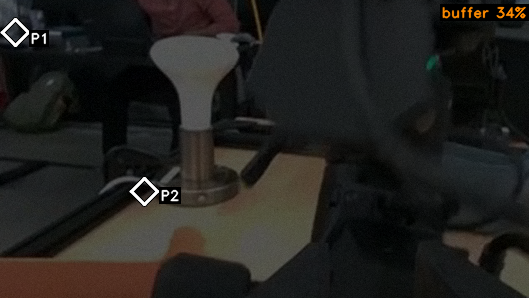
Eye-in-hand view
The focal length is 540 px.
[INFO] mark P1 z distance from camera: 275cm
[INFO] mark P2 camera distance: 66cm
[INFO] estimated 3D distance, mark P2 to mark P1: 241cm
